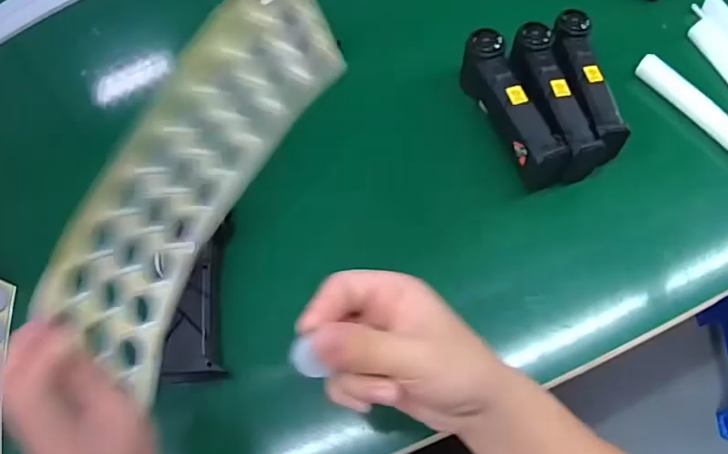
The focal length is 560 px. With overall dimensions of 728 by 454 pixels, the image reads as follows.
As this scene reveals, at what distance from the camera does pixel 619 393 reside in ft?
3.372

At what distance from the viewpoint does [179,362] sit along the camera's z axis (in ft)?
1.432

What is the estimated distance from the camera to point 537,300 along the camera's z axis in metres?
0.648

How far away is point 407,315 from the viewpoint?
32.0 cm

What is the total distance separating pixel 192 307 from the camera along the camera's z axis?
450mm

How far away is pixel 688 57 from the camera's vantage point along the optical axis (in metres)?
0.555

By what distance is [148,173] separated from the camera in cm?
35.1

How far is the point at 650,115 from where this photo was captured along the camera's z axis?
53.6 cm
